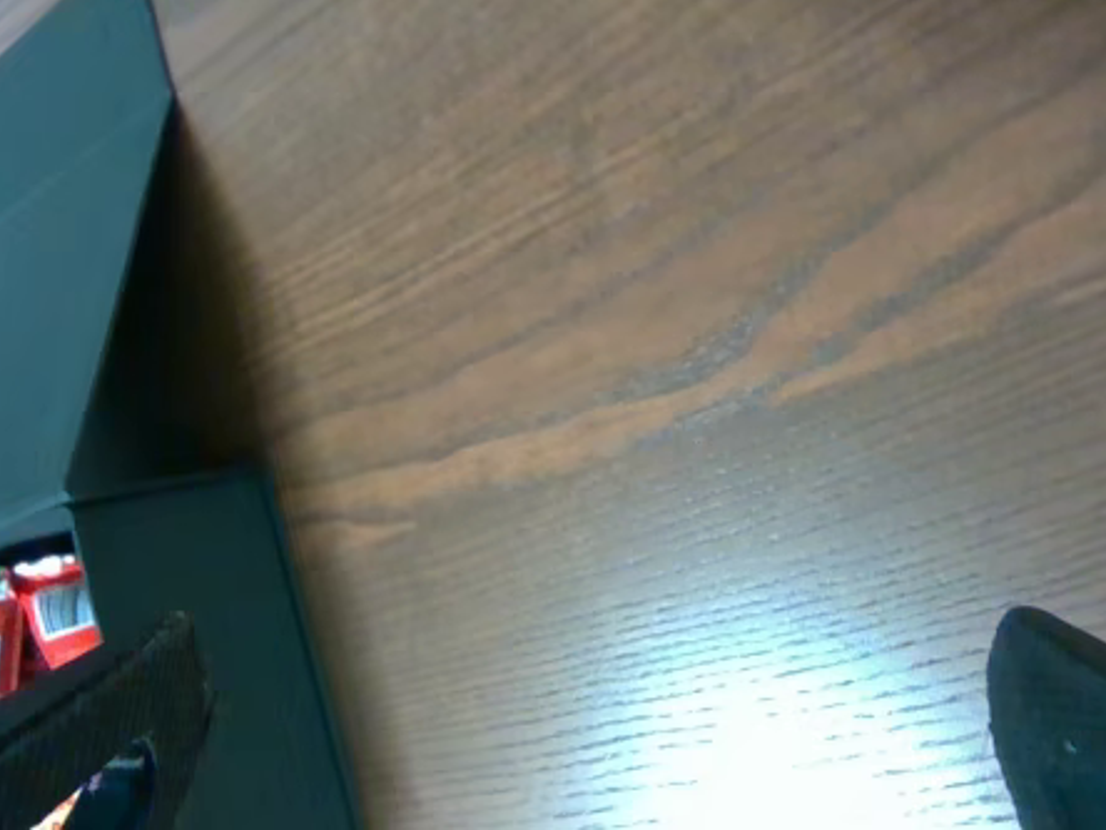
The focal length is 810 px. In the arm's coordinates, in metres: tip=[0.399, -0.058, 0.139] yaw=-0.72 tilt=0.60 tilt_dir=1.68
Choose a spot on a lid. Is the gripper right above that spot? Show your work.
Lid: pixel (41, 143)
Where the gripper would land: (826, 485)
Error right in the picture ~ -0.376 m
Error up in the picture ~ 0.134 m
Picture right, in the arm's axes = (cos(yaw), sin(yaw)) = (cos(-0.72), sin(-0.72)) = (0.752, -0.659)
Picture up, in the arm's axes = (-sin(yaw), cos(yaw)) = (0.659, 0.752)
Move = error right * picture right + error up * picture up = -0.376 * (0.752, -0.659) + 0.134 * (0.659, 0.752) = (-0.194, 0.349) m
Goal = tip + move = (0.399, -0.058) + (-0.194, 0.349) = (0.205, 0.291) m
Distance to move = sqrt((-0.194)**2 + 0.349**2) = 0.399 m
Lined up (within 0.02 m)? 0.399 >= 0.02, so no
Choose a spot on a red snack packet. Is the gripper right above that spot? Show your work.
Red snack packet: pixel (53, 591)
Where the gripper would land: (826, 485)
Error right in the picture ~ -0.297 m
Error up in the picture ~ -0.063 m
Picture right, in the arm's axes = (cos(yaw), sin(yaw)) = (cos(-0.72), sin(-0.72)) = (0.752, -0.659)
Picture up, in the arm's axes = (-sin(yaw), cos(yaw)) = (0.659, 0.752)
Move = error right * picture right + error up * picture up = -0.297 * (0.752, -0.659) + (-0.063) * (0.659, 0.752) = (-0.265, 0.148) m
Goal = tip + move = (0.399, -0.058) + (-0.265, 0.148) = (0.134, 0.090) m
Distance to move = sqrt((-0.265)**2 + 0.148**2) = 0.304 m
Lined up (within 0.02 m)? 0.304 >= 0.02, so no
